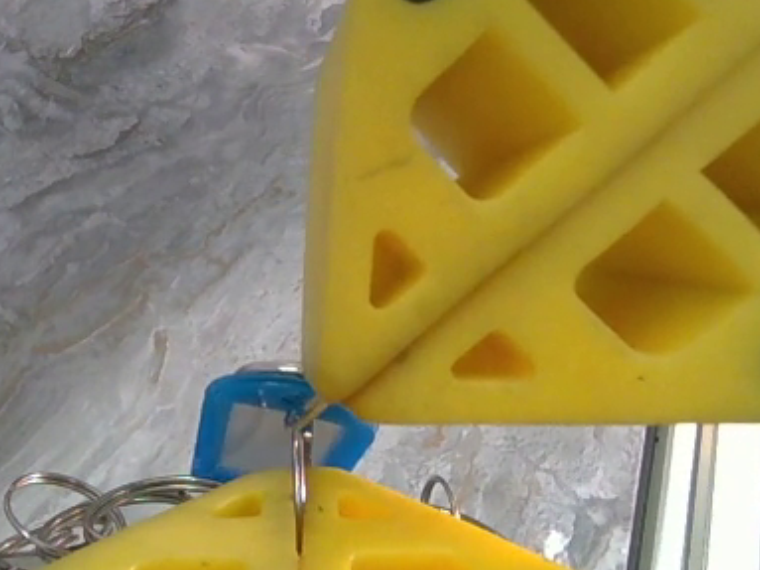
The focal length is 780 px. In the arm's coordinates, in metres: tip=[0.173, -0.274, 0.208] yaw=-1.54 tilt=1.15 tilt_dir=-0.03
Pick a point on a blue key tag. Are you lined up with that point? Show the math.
Blue key tag: at (249, 410)
Going straight down, the gripper lands at: (294, 515)
Offset right in the image ≈ -0.004 m
Offset up in the image ≈ 0.024 m
Image right, in the arm's axes = (cos(yaw), sin(yaw)) = (cos(-1.54), sin(-1.54)) = (0.031, -1.000)
Image up, in the arm's axes = (-sin(yaw), cos(yaw)) = (1.000, 0.031)
Move = offset right × image right + offset up × image up = -0.004 × (0.031, -1.000) + 0.024 × (1.000, 0.031) = (0.024, 0.005) m
New position = tip + move = (0.173, -0.274) + (0.024, 0.005) = (0.197, -0.269) m
Length of the move = √(0.024² + 0.005²) = 0.025 m
Lined up (within 0.02 m)? 0.025 ≥ 0.02, so no
